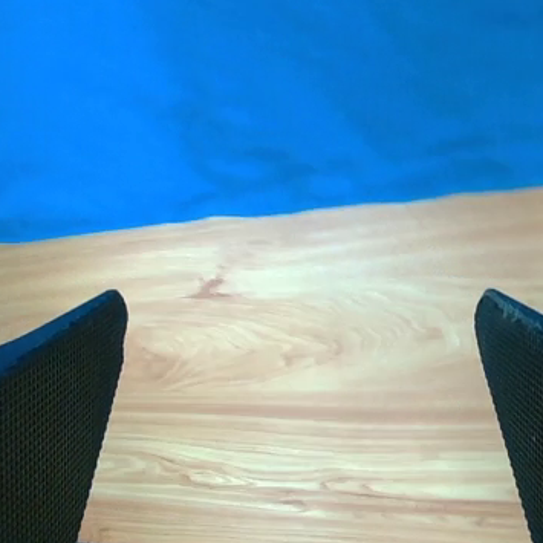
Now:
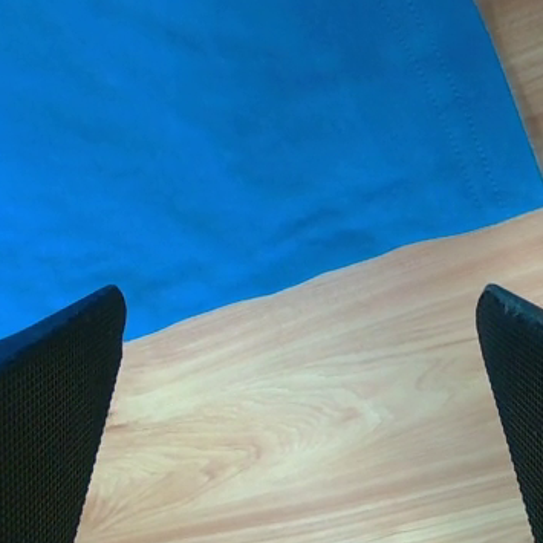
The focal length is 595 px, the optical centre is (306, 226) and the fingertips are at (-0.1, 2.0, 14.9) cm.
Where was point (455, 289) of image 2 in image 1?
out of view
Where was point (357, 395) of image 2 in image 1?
[446, 317]
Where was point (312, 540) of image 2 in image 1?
[357, 446]
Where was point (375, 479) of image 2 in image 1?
[435, 401]
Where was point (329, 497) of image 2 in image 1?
[387, 409]
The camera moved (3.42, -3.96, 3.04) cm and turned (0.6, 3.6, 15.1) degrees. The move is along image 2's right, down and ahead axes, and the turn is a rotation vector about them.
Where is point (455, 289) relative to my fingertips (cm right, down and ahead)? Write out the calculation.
Same point in image 1: out of view, so can't triangulate
Estimated depth ~ 20.7 cm
Right of the camera = (x - centre x) * depth / focal length = (455 - 306) * 20.7 / 595 = 5.2 cm
Down from the camera = (y - centre y) * depth / focal length = (289 - 226) * 20.7 / 595 = 2.2 cm
From the fingertips = (right, down, depth) - fingertips = (5.2, 2.2, 20.7) - (-0.1, 2.0, 14.9) = (5.3, 0.2, 5.8) cm
Between the fingers? no
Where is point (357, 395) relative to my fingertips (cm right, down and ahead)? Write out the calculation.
Same point in image 1: (446, 317)
Lens distortion: small
Without the rotation = (446, 317) rotated by (-0.6, -3.6, -15.1) degrees = (427, 288)
Shift in y = 288 - 395 = -107 px
Pixels from centre = 288 - 226 = 62 px
Depth = (focal length * move down - pixels from centre * move ahead) / shift = (595 * (-3.96) - 62 * 3.04) / (-107) = (-2356.2 - 188.48) / (-107) = -2544.68 / (-107) = 23.8 cm
Right of the camera = (x - centre x) * depth / focal length = (357 - 306) * 23.8 / 595 = 2.0 cm
Down from the camera = (y - centre y) * depth / focal length = (395 - 226) * 23.8 / 595 = 6.8 cm
From the fingertips = (right, down, depth) - fingertips = (2.0, 6.8, 23.8) - (-0.1, 2.0, 14.9) = (2.1, 4.8, 8.9) cm
Between the fingers? no
